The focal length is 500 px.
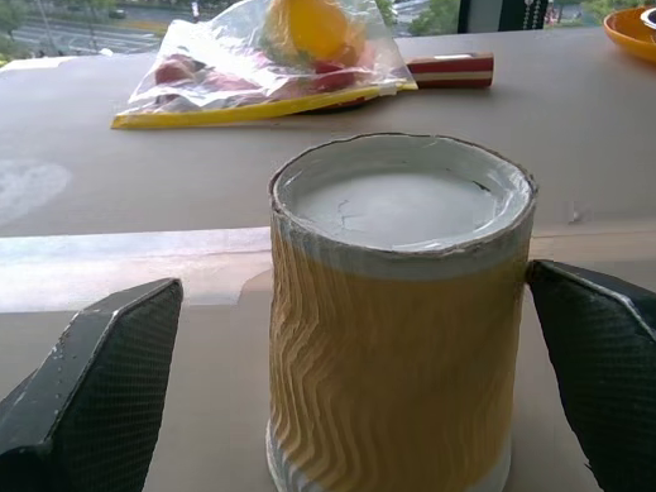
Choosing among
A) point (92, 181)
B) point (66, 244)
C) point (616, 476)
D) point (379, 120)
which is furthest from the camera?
point (379, 120)

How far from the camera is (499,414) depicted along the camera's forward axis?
0.348ft

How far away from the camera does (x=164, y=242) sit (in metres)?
0.240

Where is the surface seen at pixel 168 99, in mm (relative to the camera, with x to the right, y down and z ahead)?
(-131, -120, 409)

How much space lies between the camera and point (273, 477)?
120 millimetres

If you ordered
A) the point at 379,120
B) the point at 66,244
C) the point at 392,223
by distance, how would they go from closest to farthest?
1. the point at 392,223
2. the point at 66,244
3. the point at 379,120

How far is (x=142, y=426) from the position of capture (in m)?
0.075

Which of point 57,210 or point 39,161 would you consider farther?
point 39,161

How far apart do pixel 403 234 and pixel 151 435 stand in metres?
0.054

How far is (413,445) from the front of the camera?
0.097m

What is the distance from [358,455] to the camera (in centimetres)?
9.9

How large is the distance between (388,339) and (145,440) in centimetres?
4.4

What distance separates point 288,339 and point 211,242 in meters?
0.145

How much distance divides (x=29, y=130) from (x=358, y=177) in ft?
1.255

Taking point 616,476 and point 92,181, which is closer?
point 616,476

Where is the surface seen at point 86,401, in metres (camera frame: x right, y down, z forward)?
(-0.031, 0.020, 0.062)

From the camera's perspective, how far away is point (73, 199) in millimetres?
286

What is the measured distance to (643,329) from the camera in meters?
0.069

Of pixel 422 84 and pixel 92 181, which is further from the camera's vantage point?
pixel 422 84

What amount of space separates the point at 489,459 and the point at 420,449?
21 mm

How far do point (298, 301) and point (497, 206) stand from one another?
0.140 ft

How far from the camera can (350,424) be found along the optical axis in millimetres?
97

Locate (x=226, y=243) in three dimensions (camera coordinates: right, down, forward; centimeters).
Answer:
(-4.8, -0.1, 23.6)
